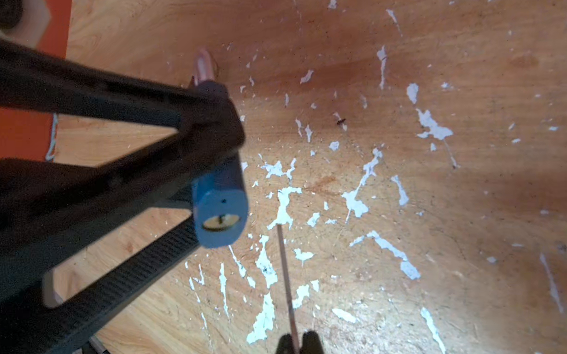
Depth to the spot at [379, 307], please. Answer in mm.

Approximately 158 millimetres

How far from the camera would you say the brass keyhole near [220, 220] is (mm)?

Approximately 93 millimetres

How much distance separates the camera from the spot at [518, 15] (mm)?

Approximately 126 millimetres

